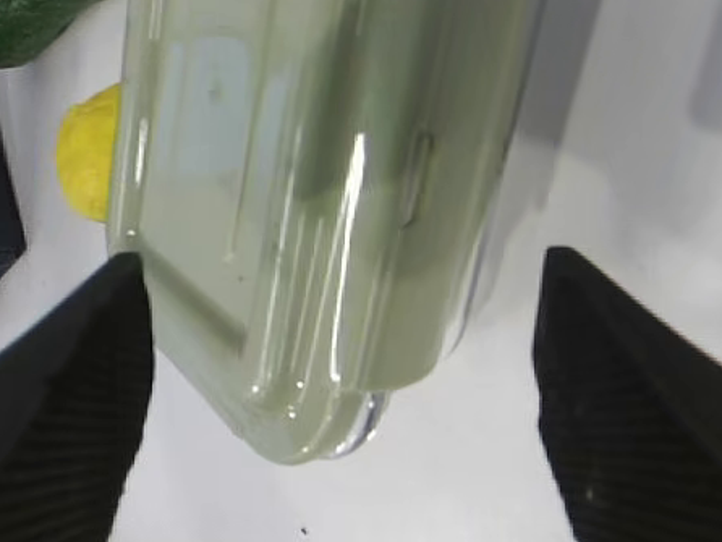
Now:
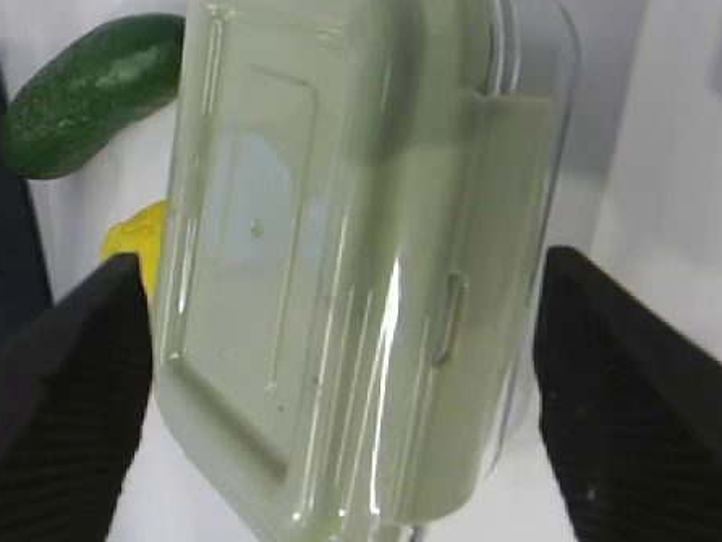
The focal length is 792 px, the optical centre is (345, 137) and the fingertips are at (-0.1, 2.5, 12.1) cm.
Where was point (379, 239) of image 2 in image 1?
[344, 94]
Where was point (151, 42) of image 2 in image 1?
out of view
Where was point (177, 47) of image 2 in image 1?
out of view
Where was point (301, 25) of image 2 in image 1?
out of view
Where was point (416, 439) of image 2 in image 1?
[380, 306]
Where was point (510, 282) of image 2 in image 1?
[482, 145]
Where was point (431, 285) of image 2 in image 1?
[399, 142]
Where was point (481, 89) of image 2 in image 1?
out of view
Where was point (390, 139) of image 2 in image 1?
out of view
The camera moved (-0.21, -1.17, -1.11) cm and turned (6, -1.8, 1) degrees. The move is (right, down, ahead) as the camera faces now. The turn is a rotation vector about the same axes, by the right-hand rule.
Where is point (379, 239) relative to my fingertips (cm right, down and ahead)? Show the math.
Match in image 1: (344, 94)
Lens distortion: small
Without the rotation = (344, 94) rotated by (-6, 1.8, -1) degrees = (369, 177)
Parallax in y = 177 - 239 = -62 px
Pixels from centre = 177 - 137 = 40 px
Depth = (focal length × move down - pixels from centre × move ahead) / parallax = (792 × (-1.17) - 40 × (-1.11)) / (-62) = (-926.64 - (-44.4)) / (-62) = -882.24 / (-62) = 14.2 cm
Right of the camera = (x - centre x) × depth / focal length = (379 - 345) × 14.2 / 792 = 0.6 cm
Down from the camera = (y - centre y) × depth / focal length = (239 - 137) × 14.2 / 792 = 1.8 cm
Offset = (right, down, depth) - fingertips = (0.6, 1.8, 14.2) - (-0.1, 2.5, 12.1) = (0.7, -0.7, 2.1) cm
Between the fingers? no
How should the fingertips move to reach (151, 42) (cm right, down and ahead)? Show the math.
Match in image 1: out of view, so can't triangulate
Depth ≈ 28.6 cm
Right of the camera = (x - centre x) × depth / focal length = (151 - 345) × 28.6 / 792 = -7.0 cm
Down from the camera = (y - centre y) × depth / focal length = (42 - 137) × 28.6 / 792 = -3.4 cm
Offset = (right, down, depth) - fingertips = (-7.0, -3.4, 28.6) - (-0.1, 2.5, 12.1) = (-6.9, -5.9, 16.5) cm
Between the fingers? no
